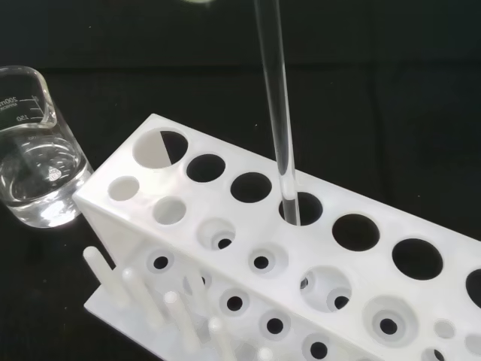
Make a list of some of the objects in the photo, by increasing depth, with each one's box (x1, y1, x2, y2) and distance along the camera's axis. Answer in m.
white test tube rack: [74, 114, 481, 361], 0.211 m
glass beaker: [0, 66, 92, 228], 0.301 m

